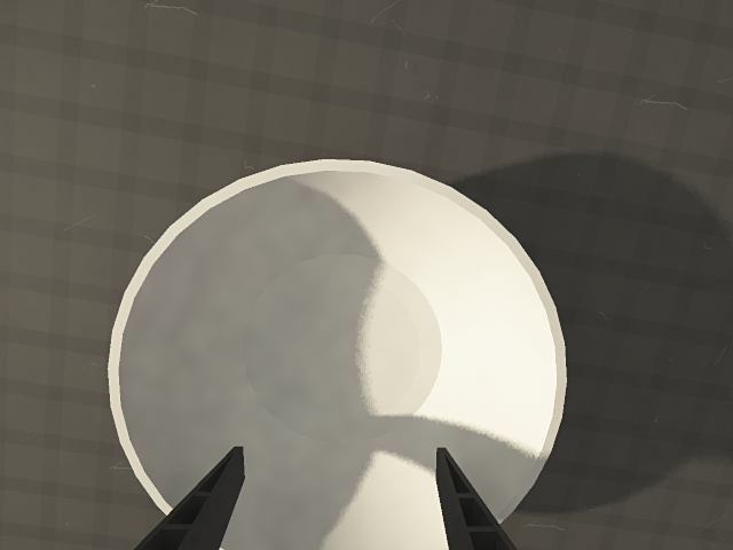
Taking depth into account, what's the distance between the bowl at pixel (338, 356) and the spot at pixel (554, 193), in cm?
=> They're about 10 centimetres apart.
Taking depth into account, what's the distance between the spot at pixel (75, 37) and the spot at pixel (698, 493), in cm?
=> They're about 29 centimetres apart.
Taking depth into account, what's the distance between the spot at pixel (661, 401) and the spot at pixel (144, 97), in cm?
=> They're about 22 centimetres apart.
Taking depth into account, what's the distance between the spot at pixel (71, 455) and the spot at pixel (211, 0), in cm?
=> They're about 17 centimetres apart.
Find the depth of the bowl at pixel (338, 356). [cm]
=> Looks like 18 centimetres.
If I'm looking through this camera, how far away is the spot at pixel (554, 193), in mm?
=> I'd say 171 millimetres.
